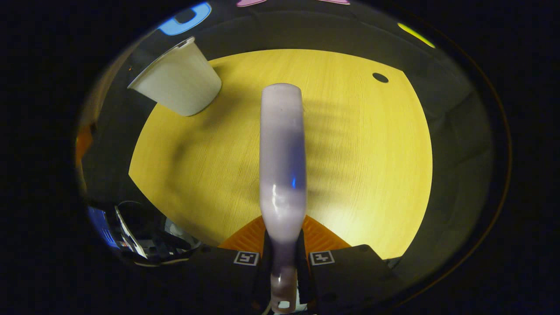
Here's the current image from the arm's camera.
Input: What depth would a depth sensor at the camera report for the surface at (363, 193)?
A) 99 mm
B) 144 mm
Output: B
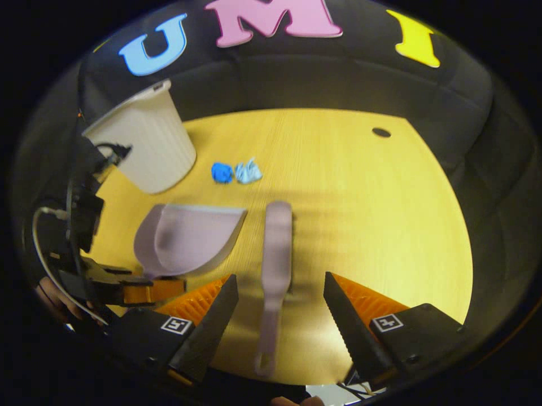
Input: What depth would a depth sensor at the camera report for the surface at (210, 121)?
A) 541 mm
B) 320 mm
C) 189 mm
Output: A
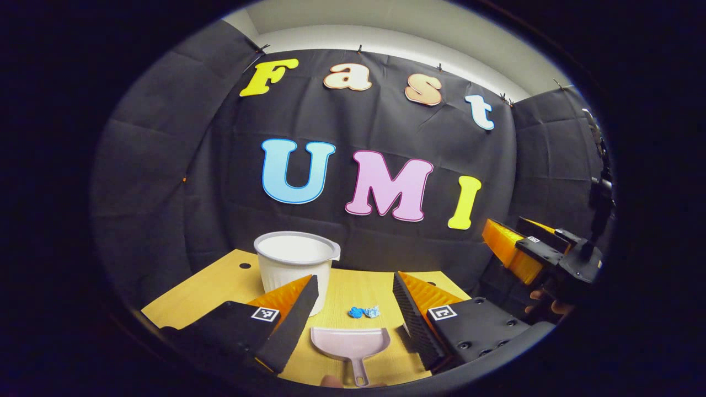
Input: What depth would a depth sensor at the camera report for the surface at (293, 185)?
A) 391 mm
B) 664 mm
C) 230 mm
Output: B
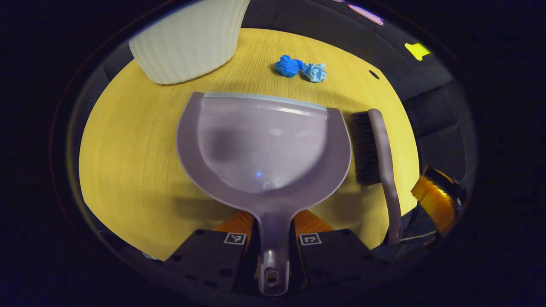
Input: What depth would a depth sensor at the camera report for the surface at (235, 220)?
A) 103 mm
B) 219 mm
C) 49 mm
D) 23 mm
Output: A
